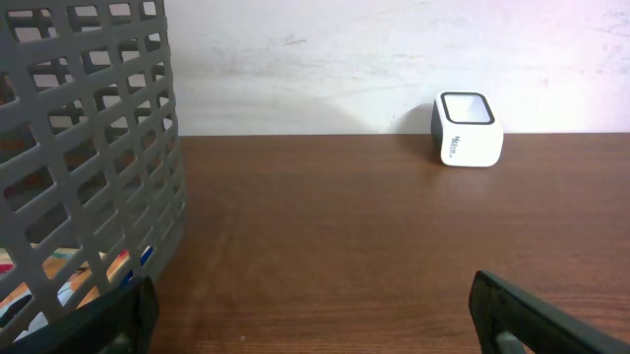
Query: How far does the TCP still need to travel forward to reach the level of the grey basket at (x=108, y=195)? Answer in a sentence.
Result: In the gripper's forward direction, the gap from the tips to the grey basket at (x=108, y=195) measures 0.118 metres.
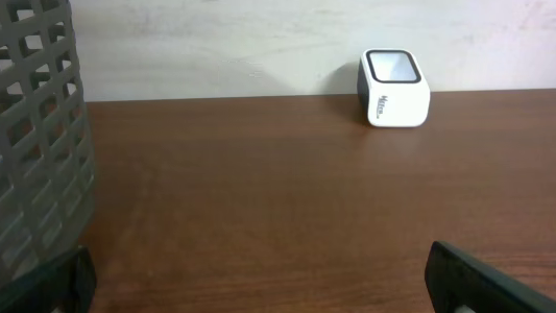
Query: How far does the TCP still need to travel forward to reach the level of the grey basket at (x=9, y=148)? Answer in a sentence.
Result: In the gripper's forward direction, the gap from the tips to the grey basket at (x=9, y=148) measures 0.118 metres.
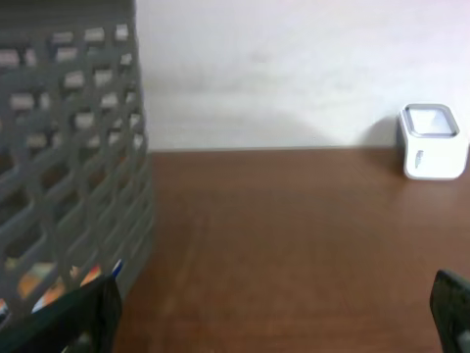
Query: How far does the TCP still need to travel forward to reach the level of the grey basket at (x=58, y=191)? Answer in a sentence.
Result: In the gripper's forward direction, the gap from the tips to the grey basket at (x=58, y=191) measures 0.100 metres.
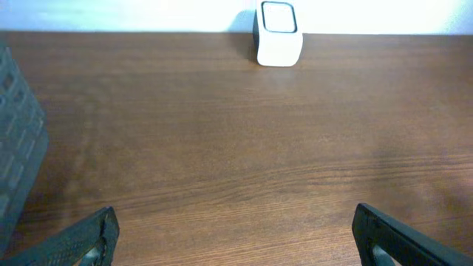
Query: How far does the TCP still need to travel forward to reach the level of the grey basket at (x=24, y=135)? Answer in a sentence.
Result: In the gripper's forward direction, the gap from the tips to the grey basket at (x=24, y=135) measures 0.175 metres.
